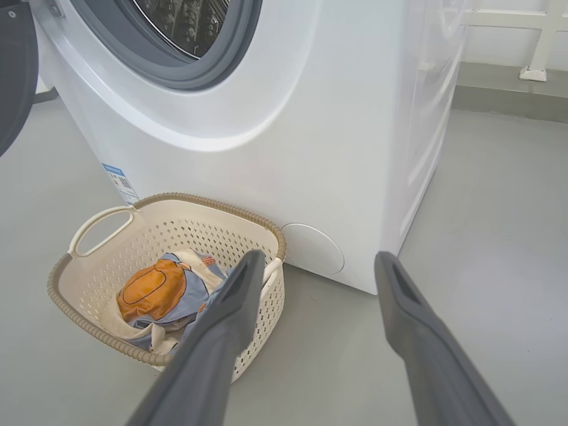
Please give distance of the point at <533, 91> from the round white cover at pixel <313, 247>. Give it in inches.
34 in

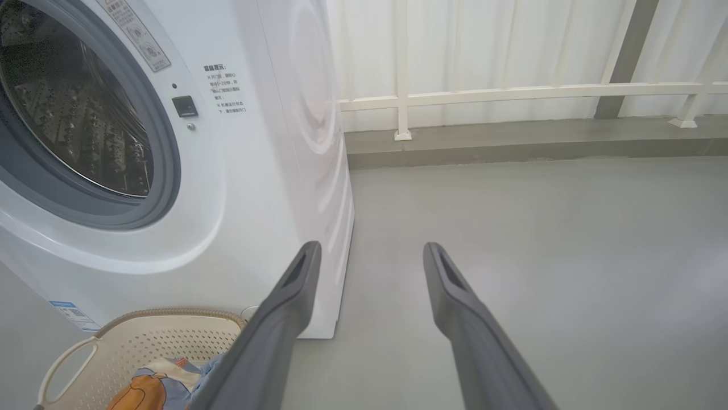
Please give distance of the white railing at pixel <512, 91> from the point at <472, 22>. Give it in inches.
12 in

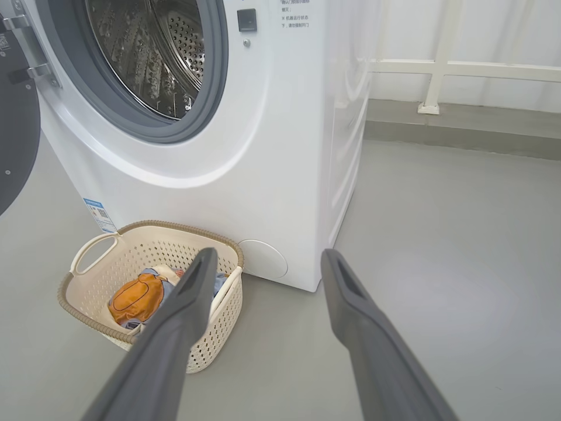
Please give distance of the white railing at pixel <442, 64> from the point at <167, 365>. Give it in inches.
51 in

